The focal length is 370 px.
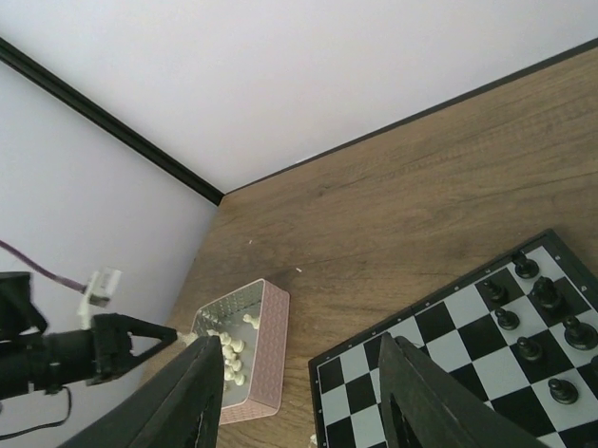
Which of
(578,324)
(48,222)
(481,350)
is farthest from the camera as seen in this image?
(48,222)

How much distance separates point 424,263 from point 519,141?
170mm

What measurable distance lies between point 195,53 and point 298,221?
0.330 metres

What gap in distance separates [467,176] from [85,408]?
795mm

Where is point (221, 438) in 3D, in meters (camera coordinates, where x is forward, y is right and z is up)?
(0.488, -0.103, -0.285)

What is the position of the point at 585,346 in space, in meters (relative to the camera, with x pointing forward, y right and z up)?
(0.254, 0.196, -0.085)

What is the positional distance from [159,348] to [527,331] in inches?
15.65

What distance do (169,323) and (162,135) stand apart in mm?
420

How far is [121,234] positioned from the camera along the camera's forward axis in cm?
82.3

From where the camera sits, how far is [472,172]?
1.416 ft

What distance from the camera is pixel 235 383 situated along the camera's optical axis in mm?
520

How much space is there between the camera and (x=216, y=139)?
2.607 feet

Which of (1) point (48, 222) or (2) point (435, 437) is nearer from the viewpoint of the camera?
(2) point (435, 437)

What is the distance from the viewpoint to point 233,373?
52.7 centimetres

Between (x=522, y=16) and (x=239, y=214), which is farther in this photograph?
(x=239, y=214)

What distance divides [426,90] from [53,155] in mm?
732

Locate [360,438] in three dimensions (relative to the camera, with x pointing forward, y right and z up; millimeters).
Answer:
(337, 56, -197)

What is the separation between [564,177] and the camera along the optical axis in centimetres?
35.1

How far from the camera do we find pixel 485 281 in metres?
0.312

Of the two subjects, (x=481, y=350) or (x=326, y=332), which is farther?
(x=326, y=332)

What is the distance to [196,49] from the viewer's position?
23.79 inches

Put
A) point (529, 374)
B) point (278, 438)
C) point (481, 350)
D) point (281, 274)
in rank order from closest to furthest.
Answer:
1. point (529, 374)
2. point (481, 350)
3. point (278, 438)
4. point (281, 274)

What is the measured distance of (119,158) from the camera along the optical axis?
2.786 ft
